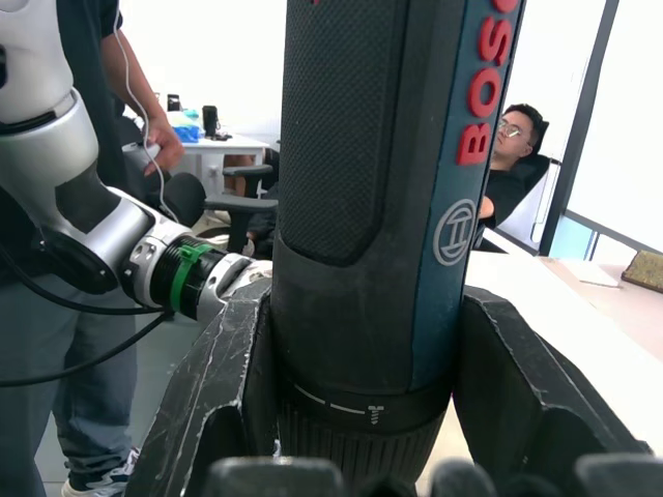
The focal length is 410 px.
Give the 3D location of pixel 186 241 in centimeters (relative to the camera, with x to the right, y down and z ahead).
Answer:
(-10.6, -0.3, 29.5)

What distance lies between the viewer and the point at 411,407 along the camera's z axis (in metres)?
0.075

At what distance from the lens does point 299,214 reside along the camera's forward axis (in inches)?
2.63

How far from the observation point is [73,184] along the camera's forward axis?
26.1cm

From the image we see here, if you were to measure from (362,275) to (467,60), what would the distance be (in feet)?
0.113

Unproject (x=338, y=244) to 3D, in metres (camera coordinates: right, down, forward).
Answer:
(0.001, 0.000, 0.064)

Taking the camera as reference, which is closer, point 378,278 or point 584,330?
point 378,278

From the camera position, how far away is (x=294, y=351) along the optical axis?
7.5 cm

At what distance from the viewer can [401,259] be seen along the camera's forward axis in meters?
0.063

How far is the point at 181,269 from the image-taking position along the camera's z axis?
0.925ft

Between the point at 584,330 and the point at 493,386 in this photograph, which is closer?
the point at 493,386

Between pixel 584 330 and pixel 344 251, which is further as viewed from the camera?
pixel 584 330

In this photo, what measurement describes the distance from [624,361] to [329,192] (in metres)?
0.464

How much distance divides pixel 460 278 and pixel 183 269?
245mm

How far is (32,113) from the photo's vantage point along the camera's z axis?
8.89 inches

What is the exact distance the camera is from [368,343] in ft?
0.224

